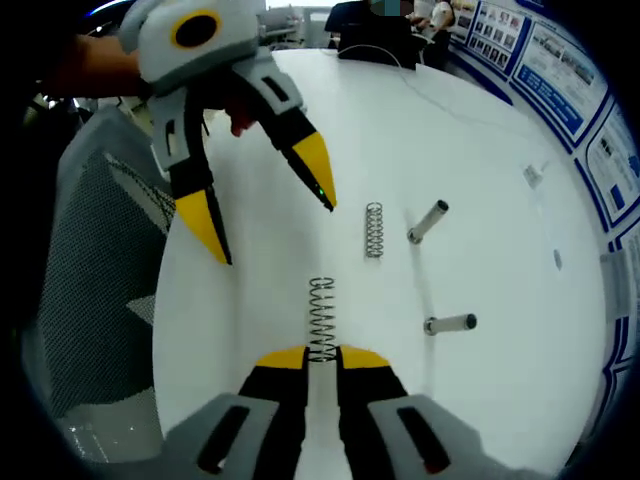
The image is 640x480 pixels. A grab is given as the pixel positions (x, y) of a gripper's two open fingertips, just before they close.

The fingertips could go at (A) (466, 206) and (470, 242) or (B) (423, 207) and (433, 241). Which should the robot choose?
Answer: B

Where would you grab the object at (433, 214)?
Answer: [[414, 210], [440, 236]]

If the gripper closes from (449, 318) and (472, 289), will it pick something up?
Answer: No

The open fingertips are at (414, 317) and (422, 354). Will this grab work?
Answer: No

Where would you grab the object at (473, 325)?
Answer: [[429, 339], [465, 311]]

